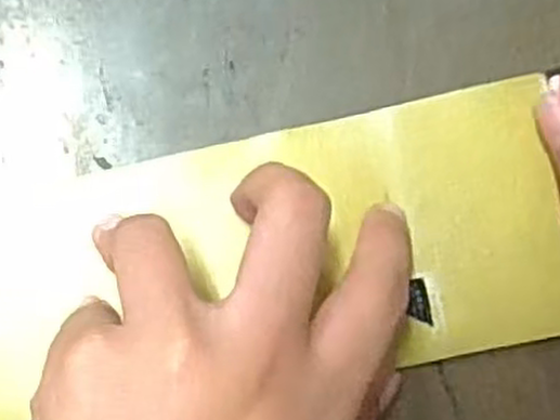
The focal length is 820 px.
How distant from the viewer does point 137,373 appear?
168mm

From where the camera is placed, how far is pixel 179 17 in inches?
10.28

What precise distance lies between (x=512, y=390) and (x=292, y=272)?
100 mm

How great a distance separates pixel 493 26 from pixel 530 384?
0.108 m

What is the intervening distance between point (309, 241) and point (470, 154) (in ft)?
0.275

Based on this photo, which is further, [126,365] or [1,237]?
[1,237]

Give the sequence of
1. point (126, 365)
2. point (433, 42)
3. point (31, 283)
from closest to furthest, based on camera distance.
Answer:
point (126, 365), point (31, 283), point (433, 42)

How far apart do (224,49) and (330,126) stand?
0.041m

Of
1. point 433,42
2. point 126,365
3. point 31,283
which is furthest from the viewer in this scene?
point 433,42

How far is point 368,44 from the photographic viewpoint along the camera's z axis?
0.877 ft

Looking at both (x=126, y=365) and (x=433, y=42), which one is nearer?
(x=126, y=365)

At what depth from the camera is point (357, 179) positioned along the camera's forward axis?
0.261 metres

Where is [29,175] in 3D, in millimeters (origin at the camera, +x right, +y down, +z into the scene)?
(-78, -11, 249)

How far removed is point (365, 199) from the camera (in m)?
0.260

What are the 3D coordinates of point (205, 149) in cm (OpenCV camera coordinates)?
(-2.4, -1.9, 25.8)

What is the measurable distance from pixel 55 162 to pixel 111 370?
0.334ft

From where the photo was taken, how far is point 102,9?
25.8 cm

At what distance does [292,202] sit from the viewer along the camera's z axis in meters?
0.202

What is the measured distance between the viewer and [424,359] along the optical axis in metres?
0.255

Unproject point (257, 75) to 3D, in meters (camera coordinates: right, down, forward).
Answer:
(-0.008, -0.042, 0.263)

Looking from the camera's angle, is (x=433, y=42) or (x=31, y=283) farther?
(x=433, y=42)

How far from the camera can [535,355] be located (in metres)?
0.261

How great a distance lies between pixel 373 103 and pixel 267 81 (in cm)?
3.3
